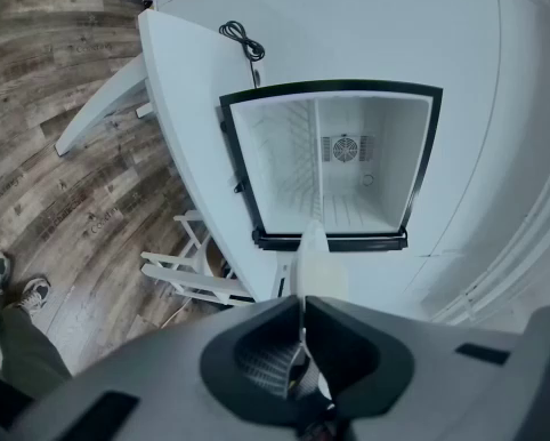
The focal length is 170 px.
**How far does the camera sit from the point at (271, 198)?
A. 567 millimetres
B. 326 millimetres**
A.

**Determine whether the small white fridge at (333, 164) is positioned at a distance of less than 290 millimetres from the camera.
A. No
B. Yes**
A.

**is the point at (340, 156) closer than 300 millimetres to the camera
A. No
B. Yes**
A.

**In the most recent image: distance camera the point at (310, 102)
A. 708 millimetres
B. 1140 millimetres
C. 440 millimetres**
C.

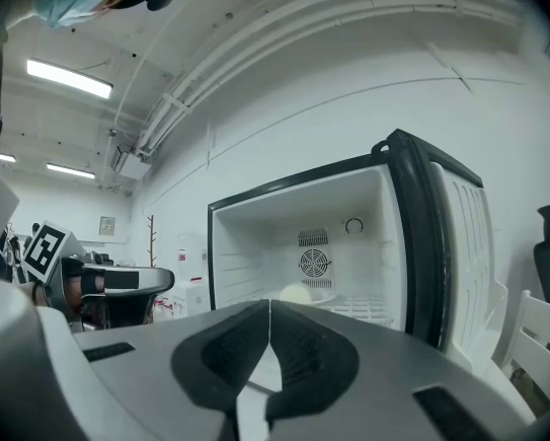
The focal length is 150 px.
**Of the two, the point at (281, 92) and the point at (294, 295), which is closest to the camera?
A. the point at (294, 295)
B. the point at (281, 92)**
A.

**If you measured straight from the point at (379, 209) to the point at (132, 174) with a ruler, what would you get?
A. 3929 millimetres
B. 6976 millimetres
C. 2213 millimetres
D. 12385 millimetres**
A.

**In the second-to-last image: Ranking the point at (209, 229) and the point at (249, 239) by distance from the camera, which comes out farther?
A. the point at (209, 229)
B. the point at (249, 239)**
B.

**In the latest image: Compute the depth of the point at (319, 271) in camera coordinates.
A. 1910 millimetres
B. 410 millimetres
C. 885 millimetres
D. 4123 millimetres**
B.

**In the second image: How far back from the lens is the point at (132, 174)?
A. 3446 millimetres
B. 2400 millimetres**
B.

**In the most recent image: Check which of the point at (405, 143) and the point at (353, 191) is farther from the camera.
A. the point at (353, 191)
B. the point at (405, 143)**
A.

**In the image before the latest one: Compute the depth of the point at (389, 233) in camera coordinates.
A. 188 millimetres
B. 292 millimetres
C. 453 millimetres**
C.

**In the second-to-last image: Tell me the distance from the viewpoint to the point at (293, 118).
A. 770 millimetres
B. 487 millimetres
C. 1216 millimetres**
B.

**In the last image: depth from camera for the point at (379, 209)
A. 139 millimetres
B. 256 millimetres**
B.

